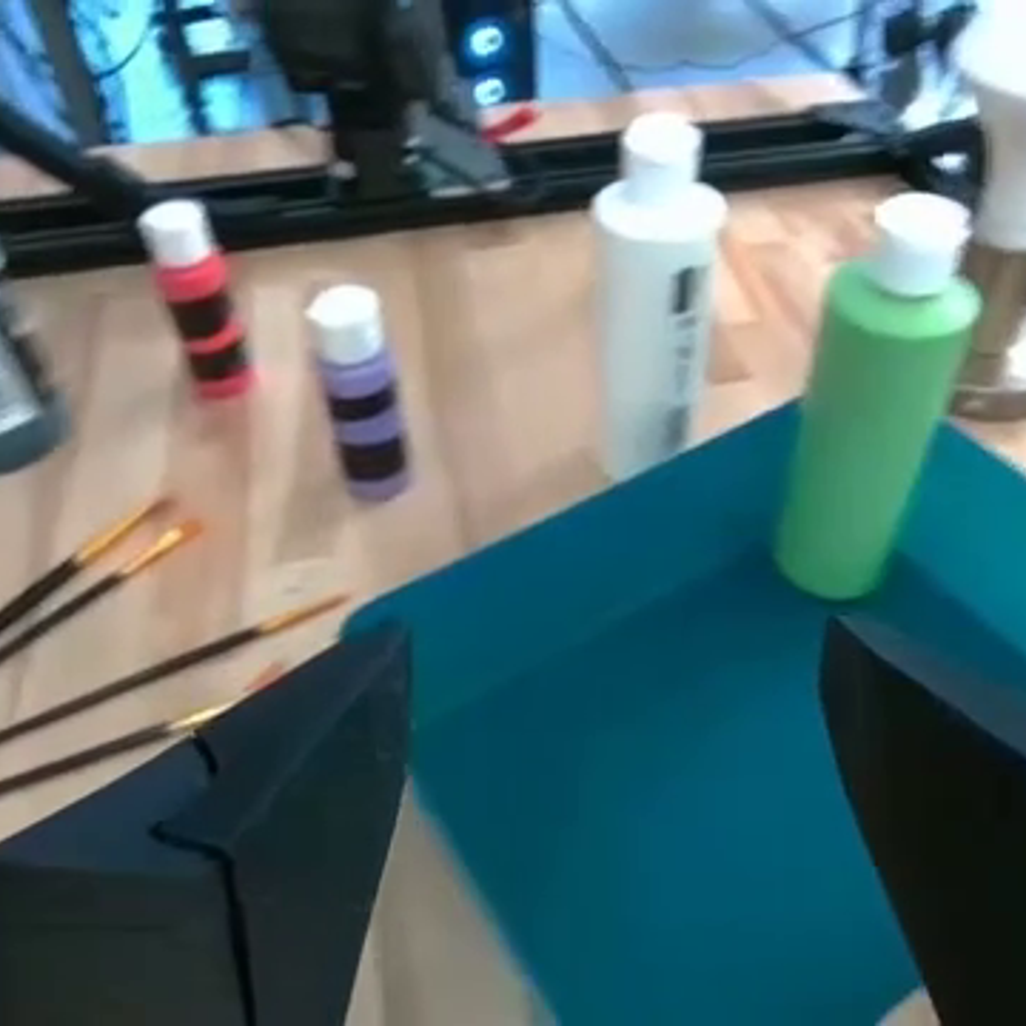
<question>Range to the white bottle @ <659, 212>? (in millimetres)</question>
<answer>Estimated at 349mm.</answer>
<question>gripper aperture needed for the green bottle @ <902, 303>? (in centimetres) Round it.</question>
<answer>Roughly 5cm.</answer>
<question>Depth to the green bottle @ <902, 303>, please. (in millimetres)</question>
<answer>Maybe 300mm.</answer>
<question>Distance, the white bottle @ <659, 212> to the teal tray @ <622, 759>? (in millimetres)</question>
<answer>About 205mm apart.</answer>
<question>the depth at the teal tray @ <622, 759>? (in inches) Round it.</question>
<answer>Maybe 13in.</answer>
